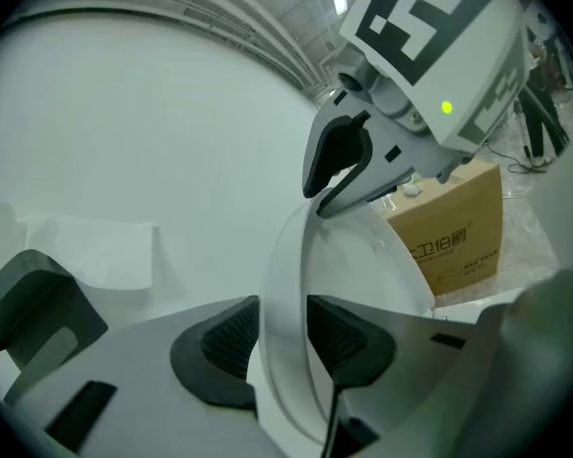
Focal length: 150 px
Camera distance of the spot at x=167, y=119? Tell me briefly. It's 24.2 cm away.
Find the real distance, not the image one, between the spot at x=268, y=195 and the spot at x=335, y=110. Tell me briefly. Estimated: 31.5 cm.
Compute the norm of the vector from the spot at x=167, y=119 to the spot at x=268, y=182. Tell me briefly. roughly 31.6 cm
Can you tell how far the spot at x=268, y=195 is from the camera? Tell me briefly. Its depth is about 40.8 cm.
Please tell me whether the spot at x=326, y=90 or the spot at x=335, y=110 is farther from the camera. Tell me briefly. The more distant is the spot at x=326, y=90.
depth from camera for the spot at x=268, y=182
Tell me briefly. That's 43.0 cm.
please estimate depth for the spot at x=327, y=168
Tell me briefly. 15.0 cm, roughly.
